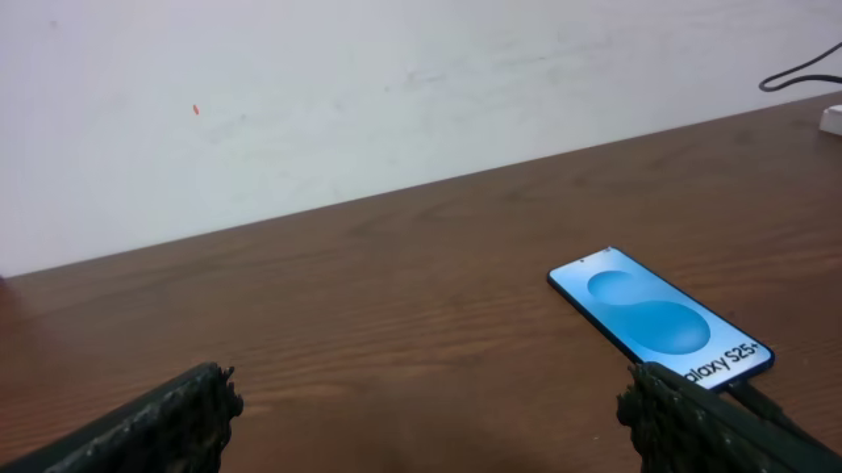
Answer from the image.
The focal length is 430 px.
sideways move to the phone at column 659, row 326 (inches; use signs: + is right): +6.8
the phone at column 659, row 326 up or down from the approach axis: down
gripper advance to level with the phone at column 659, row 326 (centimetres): 17.8
